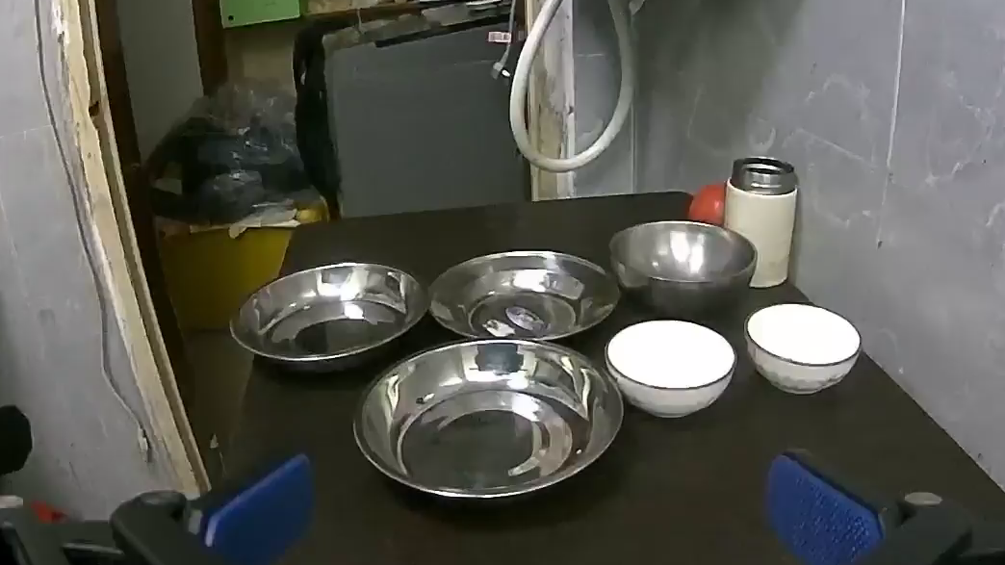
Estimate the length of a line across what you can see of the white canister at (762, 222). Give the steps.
True size ≈ 6.3 cm
Endpoints: (724, 219), (793, 225)
Size in the image = √((793 − 724)² + (225 − 219)²) = 69 px
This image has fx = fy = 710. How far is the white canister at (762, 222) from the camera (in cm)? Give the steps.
Depth = focal length × true size / size in the image = 710 × 6.3 / 69 = 64.8 cm
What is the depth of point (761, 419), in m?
0.46
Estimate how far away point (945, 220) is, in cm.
42.3
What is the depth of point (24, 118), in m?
0.87
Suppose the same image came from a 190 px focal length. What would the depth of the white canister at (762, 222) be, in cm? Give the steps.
Depth = focal length × true size / size in the image = 190 × 6.3 / 69 = 17.3 cm
